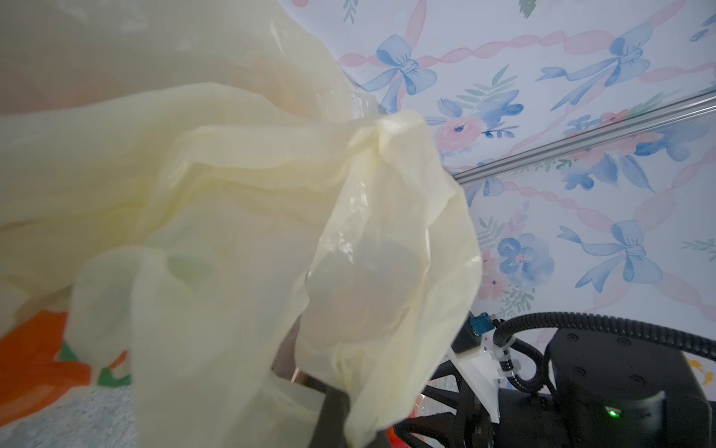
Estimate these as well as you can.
how much further is the spot at [556, 228] than the spot at [611, 78] from the cam
Use inches. Number only.
7.8

How much extra depth does the spot at [428, 115] have over the spot at [462, 72] (inches)? Number only.
4.2

Checking: how far is the spot at [640, 178] from my camera right now (inches)? Number only.
24.4

Given the spot at [415, 62] and the spot at [487, 174], return the one closer to the camera.
spot at [415, 62]

How far does the spot at [428, 115] sit from the spot at [640, 178] (inches)? Number only.
21.8

